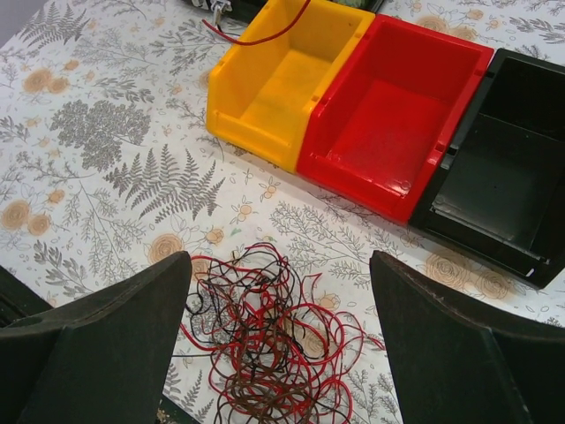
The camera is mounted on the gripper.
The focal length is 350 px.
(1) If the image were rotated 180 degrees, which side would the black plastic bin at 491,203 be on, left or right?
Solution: left
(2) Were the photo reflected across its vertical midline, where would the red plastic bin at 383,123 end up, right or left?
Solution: left
